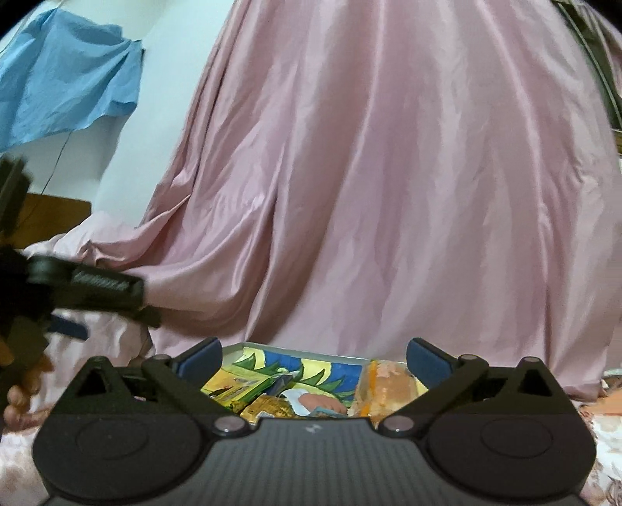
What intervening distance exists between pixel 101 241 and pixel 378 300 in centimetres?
60.0

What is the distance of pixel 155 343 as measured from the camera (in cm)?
44.9

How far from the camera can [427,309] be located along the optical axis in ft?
1.572

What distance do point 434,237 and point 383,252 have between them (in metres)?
0.104

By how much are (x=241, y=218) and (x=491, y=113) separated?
0.526 m

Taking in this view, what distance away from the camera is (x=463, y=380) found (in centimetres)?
7.2

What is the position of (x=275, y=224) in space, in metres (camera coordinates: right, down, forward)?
(-0.069, -0.082, 0.506)

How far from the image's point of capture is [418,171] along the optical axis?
47.3 cm

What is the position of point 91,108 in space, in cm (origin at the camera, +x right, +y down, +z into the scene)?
(-109.1, -79.5, 91.6)

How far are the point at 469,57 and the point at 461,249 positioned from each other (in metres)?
0.407

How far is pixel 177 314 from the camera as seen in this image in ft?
1.568

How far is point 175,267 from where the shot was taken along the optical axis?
0.451 meters

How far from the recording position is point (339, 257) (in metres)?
0.585

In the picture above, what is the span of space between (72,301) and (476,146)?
1.885 feet

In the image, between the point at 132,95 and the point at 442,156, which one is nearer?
the point at 442,156

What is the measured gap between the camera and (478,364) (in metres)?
0.080

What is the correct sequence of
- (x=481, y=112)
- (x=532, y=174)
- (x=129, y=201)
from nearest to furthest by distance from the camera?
1. (x=481, y=112)
2. (x=532, y=174)
3. (x=129, y=201)

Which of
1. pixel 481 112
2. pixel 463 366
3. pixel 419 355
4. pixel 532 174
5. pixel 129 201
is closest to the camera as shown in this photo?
pixel 463 366

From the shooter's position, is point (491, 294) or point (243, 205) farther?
point (243, 205)

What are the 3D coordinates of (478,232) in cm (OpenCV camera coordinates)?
(28.7, -6.7, 44.3)

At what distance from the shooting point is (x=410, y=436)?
0.170 feet

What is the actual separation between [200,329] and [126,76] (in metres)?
1.428

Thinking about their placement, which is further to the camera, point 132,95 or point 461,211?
point 132,95
